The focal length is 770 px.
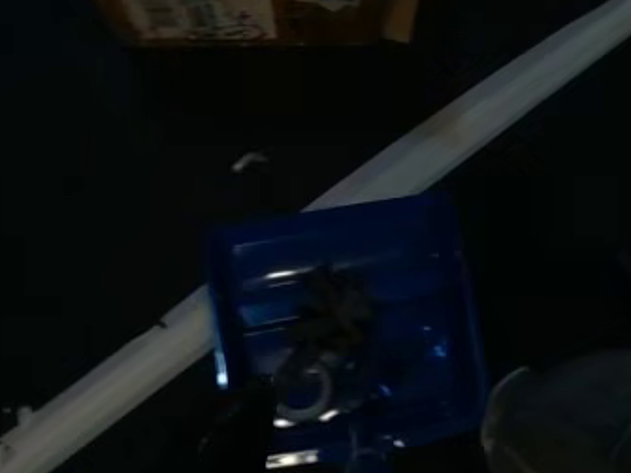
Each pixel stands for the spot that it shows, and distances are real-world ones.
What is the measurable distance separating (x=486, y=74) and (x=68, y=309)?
1.699 ft

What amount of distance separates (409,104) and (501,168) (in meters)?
0.126

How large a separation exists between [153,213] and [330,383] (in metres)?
0.264

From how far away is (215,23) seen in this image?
2.773ft

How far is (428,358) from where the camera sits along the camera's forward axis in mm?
787

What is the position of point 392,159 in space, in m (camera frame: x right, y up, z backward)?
(0.086, 0.085, -0.842)

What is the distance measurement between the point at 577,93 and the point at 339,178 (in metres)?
0.288

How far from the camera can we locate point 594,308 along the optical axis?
0.787m

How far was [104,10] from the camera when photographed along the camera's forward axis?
0.824 meters

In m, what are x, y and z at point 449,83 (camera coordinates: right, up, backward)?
(0.152, 0.173, -0.859)

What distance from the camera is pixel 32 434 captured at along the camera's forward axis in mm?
803

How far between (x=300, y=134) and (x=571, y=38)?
0.333 meters

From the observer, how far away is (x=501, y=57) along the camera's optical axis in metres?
0.861

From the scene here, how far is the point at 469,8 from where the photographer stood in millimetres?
879

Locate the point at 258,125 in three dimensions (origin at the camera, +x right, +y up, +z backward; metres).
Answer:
(-0.060, 0.122, -0.864)

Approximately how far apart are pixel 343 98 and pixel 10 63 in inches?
14.50

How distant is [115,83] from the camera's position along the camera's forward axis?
0.888m

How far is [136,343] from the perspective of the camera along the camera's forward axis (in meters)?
0.816
